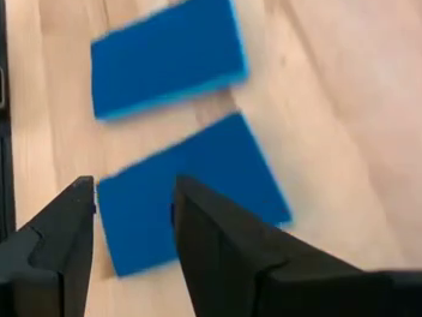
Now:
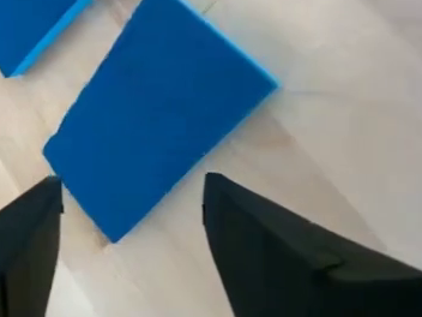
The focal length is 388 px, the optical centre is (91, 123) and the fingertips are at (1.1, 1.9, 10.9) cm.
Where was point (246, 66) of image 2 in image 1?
[275, 194]
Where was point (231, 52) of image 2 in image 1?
[271, 181]
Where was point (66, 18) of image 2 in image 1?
[162, 100]
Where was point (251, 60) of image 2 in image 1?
[281, 193]
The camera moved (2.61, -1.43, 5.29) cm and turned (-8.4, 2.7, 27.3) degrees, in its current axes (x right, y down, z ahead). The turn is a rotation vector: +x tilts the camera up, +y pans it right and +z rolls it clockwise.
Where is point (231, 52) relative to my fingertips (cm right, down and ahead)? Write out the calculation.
Same point in image 1: (271, 181)
Lens distortion: small, but the point shifts too little to triangulate reliably
Depth ≈ 14.2 cm
Right of the camera = (x - centre x) * depth / focal length = (231 - 91) * 14.2 / 388 = 5.1 cm
Down from the camera = (y - centre y) * depth / focal length = (52 - 123) * 14.2 / 388 = -2.6 cm
From the fingertips = (right, down, depth) - fingertips = (5.1, -2.6, 14.2) - (1.1, 1.9, 10.9) = (4.0, -4.5, 3.3) cm
Between the fingers? no
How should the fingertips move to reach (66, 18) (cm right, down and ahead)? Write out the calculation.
Same point in image 1: (162, 100)
Lens distortion: small
With the camera's turn undone = (162, 100) rotated by (8.4, -2.7, -27.3) degrees = (113, 18)
Disparity in x = 113 - 66 = 47 px
Pixels from centre = 113 - 91 = 22 px
Depth = (focal length * move right - pixels from centre * move ahead) / disparity = (388 * 2.61 - 22 * 5.29) / 47 = (1012.68 - 116.38) / 47 = 896.3 / 47 = 19.1 cm
Right of the camera = (x - centre x) * depth / focal length = (66 - 91) * 19.1 / 388 = -1.2 cm
Down from the camera = (y - centre y) * depth / focal length = (18 - 123) * 19.1 / 388 = -5.2 cm
From the fingertips = (right, down, depth) - fingertips = (-1.2, -5.2, 19.1) - (1.1, 1.9, 10.9) = (-2.3, -7.1, 8.2) cm
Between the fingers? no
